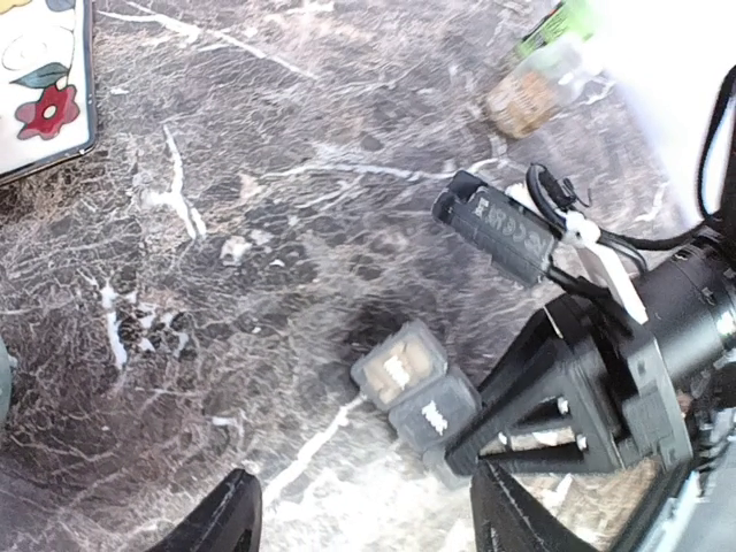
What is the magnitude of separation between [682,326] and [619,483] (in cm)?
22.5

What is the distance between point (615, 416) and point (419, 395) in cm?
8.8

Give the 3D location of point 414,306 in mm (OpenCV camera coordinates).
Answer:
(32, 16, 219)

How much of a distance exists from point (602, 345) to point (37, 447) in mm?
243

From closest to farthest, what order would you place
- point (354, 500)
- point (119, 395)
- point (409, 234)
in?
point (119, 395)
point (354, 500)
point (409, 234)

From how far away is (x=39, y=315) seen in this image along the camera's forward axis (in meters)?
0.141

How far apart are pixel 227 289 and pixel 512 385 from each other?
13.6cm

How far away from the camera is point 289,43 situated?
239 millimetres

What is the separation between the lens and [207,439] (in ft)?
0.520

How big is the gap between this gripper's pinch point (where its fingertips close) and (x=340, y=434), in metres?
0.094

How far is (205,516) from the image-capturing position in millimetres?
65

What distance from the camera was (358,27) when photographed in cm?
27.2

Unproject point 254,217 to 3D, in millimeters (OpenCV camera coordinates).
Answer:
(-53, -31, 196)

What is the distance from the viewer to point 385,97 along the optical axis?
25.8 centimetres

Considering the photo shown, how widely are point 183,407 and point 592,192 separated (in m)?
0.385

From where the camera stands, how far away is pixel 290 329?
188 mm

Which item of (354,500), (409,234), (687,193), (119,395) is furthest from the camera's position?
(687,193)

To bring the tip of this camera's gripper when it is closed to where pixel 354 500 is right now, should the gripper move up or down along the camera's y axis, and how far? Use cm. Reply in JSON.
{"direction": "down", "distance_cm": 5.7}

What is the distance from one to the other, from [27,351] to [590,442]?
0.245 m

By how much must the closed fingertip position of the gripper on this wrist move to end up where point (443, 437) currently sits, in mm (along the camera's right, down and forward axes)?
(38, 22, 82)

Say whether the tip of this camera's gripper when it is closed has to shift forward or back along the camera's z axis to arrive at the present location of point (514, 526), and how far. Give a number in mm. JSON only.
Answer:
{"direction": "back", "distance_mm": 30}

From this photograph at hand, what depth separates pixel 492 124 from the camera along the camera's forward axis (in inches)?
11.71

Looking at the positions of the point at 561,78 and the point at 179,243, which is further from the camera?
the point at 561,78

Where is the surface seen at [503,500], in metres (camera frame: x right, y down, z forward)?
(0.031, 0.047, 0.070)

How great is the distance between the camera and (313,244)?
205 mm

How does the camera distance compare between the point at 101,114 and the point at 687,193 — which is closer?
the point at 101,114
